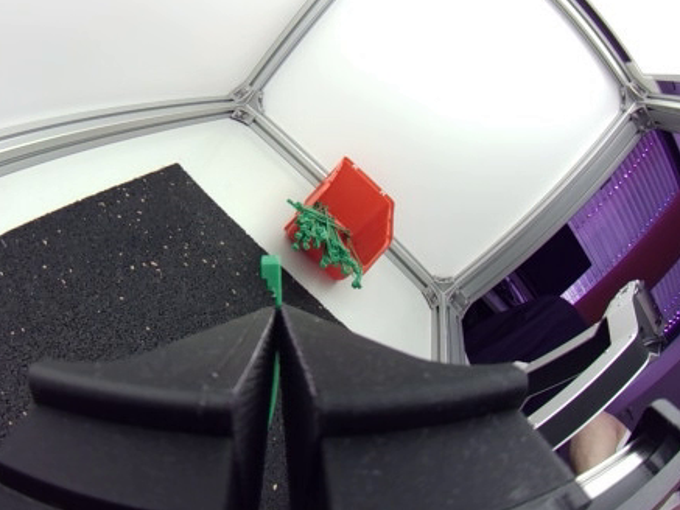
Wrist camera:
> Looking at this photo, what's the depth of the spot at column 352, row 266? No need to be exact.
I'd estimate 484 millimetres.
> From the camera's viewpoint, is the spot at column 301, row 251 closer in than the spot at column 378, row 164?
Yes
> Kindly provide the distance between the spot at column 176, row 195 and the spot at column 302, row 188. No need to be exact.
Around 366 millimetres.
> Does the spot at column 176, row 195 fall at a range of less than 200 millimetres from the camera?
No
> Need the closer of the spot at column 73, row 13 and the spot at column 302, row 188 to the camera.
Should be the spot at column 73, row 13.
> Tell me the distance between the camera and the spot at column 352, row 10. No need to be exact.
Close to 657 millimetres.
